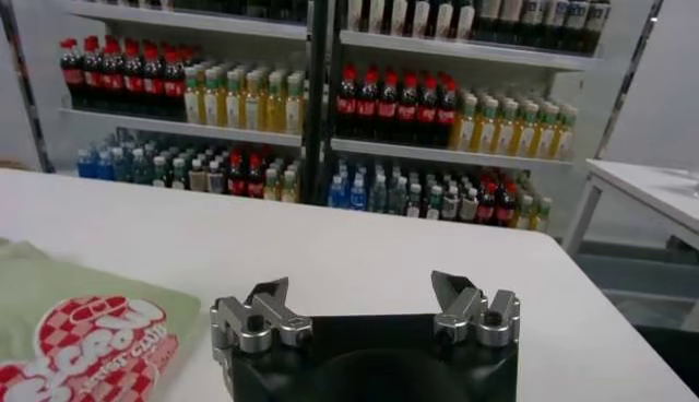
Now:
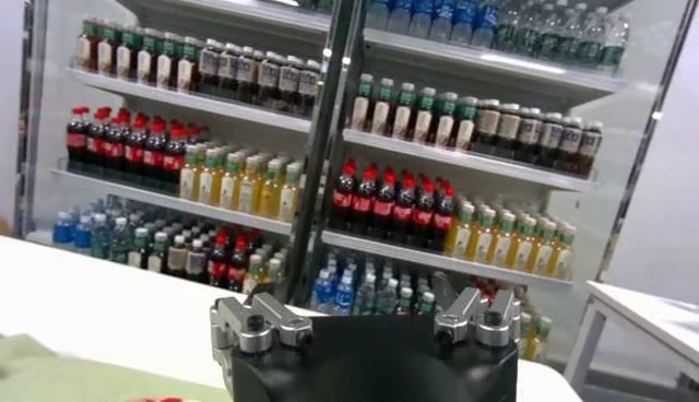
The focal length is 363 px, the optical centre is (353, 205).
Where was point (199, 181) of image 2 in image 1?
[204, 104]
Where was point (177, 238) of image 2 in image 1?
[194, 162]
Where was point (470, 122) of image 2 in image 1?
[470, 8]
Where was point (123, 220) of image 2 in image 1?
[140, 151]
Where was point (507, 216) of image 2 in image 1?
[510, 105]
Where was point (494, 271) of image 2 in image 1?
[497, 159]
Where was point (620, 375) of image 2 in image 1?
[616, 243]
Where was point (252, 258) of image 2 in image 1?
[268, 172]
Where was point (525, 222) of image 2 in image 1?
[528, 108]
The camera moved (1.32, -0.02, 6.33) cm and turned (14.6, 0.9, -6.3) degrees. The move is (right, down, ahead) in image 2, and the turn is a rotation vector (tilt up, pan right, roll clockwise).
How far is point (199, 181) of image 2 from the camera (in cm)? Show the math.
In image 1: (204, 104)
Lens distortion: small
Without the rotation = (204, 104) rotated by (-14.6, -0.9, 6.3) degrees = (210, 183)
Parallax in x = 210 - 199 = 11 px
Pixels from centre = 210 - 353 = -143 px
Depth = (focal length * move right - pixels from centre * move ahead) / parallax = (363 * 1.32 - (-143) * 6.33) / 11 = (479.16 - (-905.19)) / 11 = 1384.35 / 11 = 125.8 cm
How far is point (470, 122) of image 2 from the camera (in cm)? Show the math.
In image 1: (470, 8)
Lens distortion: small
Without the rotation = (470, 8) rotated by (-14.6, -0.9, 6.3) degrees = (468, 128)
Parallax in y = 128 - 122 = 6 px, too small to triangulate
Depth by eye ~ 122.2 cm
